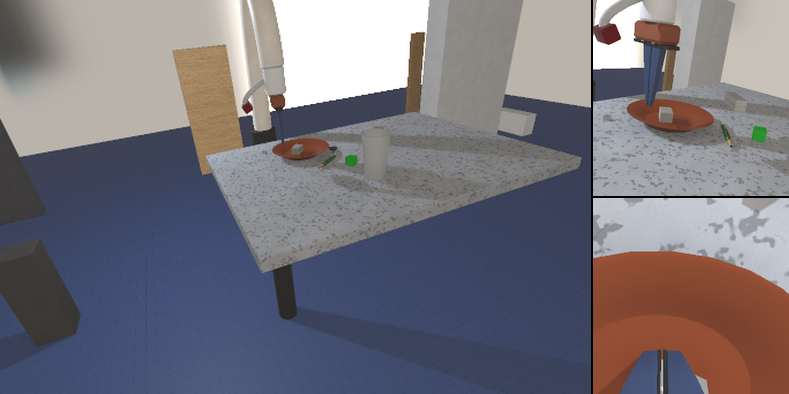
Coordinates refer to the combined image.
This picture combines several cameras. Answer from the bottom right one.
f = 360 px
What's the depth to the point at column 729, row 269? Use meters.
0.133m
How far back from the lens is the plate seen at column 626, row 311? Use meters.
0.156m
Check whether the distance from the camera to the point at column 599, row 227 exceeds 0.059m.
yes
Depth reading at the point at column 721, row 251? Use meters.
0.153m
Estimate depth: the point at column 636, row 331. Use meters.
0.164m
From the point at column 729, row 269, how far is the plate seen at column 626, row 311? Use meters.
0.051m
